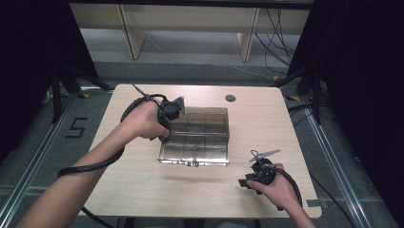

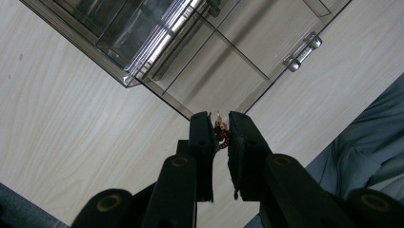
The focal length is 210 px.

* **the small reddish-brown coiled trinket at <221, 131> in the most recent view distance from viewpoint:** 11.1 cm
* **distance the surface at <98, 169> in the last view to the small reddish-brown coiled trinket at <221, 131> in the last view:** 25.5 cm
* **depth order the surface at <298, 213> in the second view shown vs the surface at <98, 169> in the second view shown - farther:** the surface at <98, 169> in the second view shown
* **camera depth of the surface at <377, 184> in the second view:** 28.7 cm
